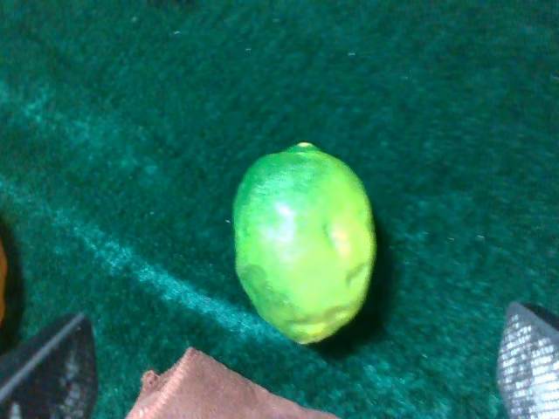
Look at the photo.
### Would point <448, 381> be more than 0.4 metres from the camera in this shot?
No

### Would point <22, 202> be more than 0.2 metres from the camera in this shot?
Yes

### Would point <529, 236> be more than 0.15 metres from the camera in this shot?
Yes

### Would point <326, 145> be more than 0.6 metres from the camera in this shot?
No

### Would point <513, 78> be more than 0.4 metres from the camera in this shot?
No

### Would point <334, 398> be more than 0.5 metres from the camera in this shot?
No

